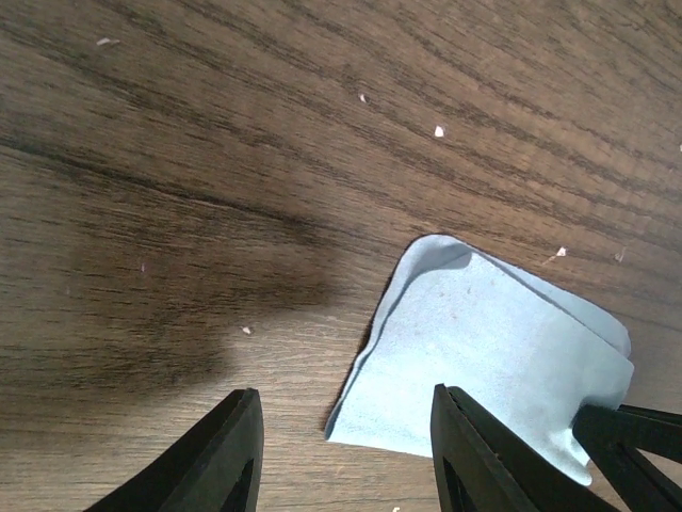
Find the depth of the spot at pixel [128, 116].
(1) 1.4 in
(2) 2.1 in
(3) 3.2 in
(3) 3.2 in

Using depth, how far is the spot at pixel [475, 142] from the spot at pixel [422, 84]?
(1) 1.8 in
(2) 6.8 in
(3) 3.5 in
(4) 0.9 in
(4) 0.9 in

From where this photo was taken, how far away is the spot at pixel [647, 181]?
(1) 49.0 in
(2) 6.1 in
(3) 24.5 in
(4) 12.2 in
(2) 6.1 in

Guess how far the spot at pixel [264, 98] is from the lens.
(1) 3.6 in
(2) 2.5 in
(1) 3.6 in

Which object lies further away from the lens, the spot at pixel [237, 417] or the spot at pixel [475, 142]?
(1) the spot at pixel [475, 142]
(2) the spot at pixel [237, 417]
(1) the spot at pixel [475, 142]

